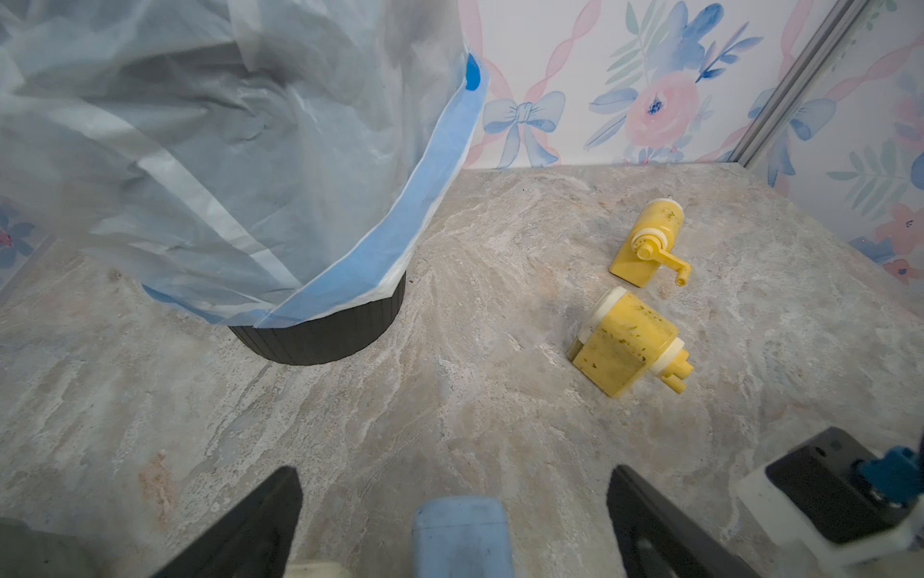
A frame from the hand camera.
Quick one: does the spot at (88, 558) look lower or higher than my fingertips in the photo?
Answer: The spot at (88, 558) is lower in the photo.
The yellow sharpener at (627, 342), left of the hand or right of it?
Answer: Right, as far as I can tell.
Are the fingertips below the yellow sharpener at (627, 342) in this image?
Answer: Yes.
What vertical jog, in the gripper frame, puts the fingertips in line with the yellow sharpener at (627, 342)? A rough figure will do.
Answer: Move 7 cm down.
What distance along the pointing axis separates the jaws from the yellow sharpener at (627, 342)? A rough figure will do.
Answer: It's 16 cm.
